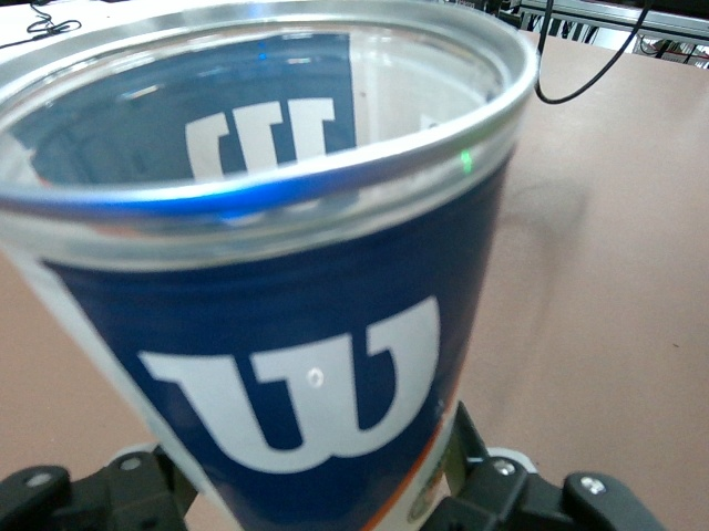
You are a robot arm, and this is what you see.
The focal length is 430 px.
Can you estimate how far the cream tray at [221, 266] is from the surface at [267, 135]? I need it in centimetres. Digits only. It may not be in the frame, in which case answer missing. missing
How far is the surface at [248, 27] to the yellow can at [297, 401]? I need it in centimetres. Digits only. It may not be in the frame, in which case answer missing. missing
Report the depth value at the surface at [149, 84]. I need it in centimetres. Digits only. 14.8
